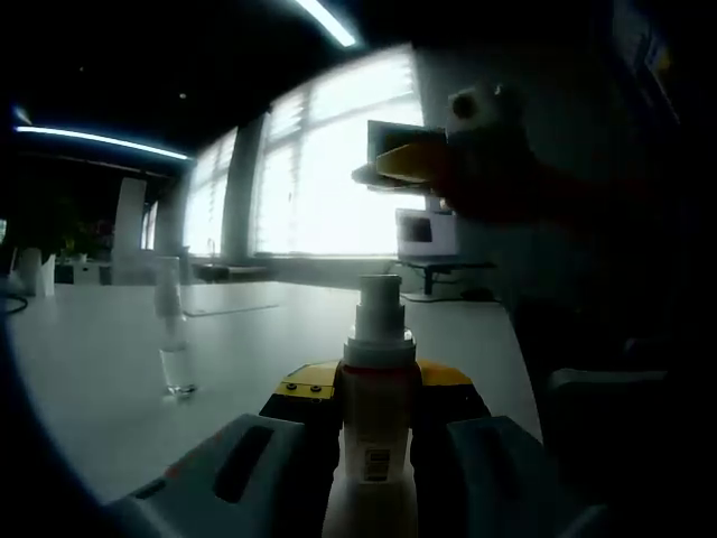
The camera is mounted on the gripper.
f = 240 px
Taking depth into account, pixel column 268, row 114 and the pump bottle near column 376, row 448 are 313 centimeters apart.
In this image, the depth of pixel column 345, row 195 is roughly 169 centimeters.
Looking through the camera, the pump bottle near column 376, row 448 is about 8 centimeters away.
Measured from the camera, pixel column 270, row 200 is 211 centimeters away.
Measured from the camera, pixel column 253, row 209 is 222 centimeters away.
